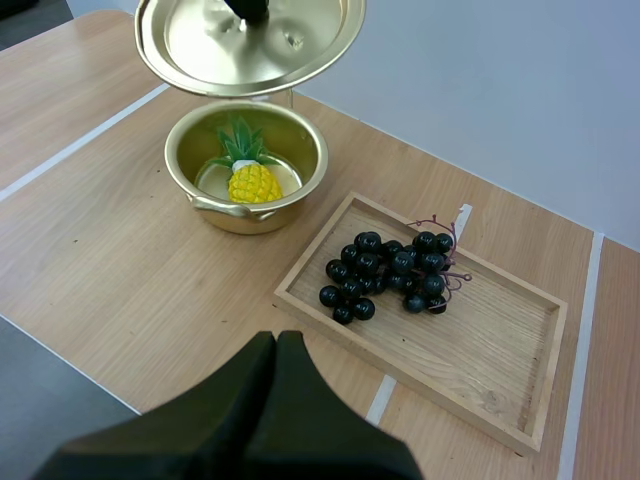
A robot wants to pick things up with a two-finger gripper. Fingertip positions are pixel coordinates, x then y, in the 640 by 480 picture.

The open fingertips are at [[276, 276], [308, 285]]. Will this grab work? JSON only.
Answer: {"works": true}

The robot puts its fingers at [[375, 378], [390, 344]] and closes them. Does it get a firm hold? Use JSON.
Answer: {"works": true}

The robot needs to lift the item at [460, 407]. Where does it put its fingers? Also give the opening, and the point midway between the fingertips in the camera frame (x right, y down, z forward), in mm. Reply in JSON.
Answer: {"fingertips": [[368, 388], [403, 340]], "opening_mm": 58, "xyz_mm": [57, 109, 351]}

